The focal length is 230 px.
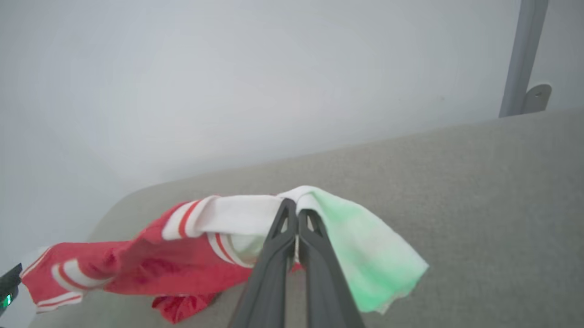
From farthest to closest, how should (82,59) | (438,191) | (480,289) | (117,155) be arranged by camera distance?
1. (117,155)
2. (82,59)
3. (438,191)
4. (480,289)

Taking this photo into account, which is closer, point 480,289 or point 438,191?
point 480,289

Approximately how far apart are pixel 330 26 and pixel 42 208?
1.139 meters

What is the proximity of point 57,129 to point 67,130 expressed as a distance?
1.47 inches

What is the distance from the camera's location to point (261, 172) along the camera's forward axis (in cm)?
42.1

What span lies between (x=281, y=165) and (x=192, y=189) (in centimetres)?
21.4

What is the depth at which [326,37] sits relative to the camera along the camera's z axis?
1.285 feet

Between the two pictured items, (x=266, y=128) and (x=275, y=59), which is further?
(x=266, y=128)

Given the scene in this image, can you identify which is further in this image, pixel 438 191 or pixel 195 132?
pixel 195 132

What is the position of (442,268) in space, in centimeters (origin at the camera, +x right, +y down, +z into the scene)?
(14.4, 10.0, 20.8)

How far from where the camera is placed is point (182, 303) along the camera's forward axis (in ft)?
0.838

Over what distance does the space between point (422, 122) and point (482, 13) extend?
212 millimetres

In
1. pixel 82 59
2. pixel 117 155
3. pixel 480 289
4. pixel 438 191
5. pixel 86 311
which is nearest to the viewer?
pixel 480 289

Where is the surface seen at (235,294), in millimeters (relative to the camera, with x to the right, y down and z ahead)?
(-64, 154, 261)

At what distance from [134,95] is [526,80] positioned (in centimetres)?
86.9

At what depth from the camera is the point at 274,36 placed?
40.4cm

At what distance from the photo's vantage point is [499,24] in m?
0.334

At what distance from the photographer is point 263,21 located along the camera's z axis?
388mm

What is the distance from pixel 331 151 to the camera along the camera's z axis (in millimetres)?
384

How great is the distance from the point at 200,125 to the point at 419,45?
0.510 meters

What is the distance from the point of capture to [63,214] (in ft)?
2.801

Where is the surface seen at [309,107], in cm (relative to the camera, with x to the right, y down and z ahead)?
(4.3, -12.3, 50.3)

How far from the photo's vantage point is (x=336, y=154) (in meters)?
0.372
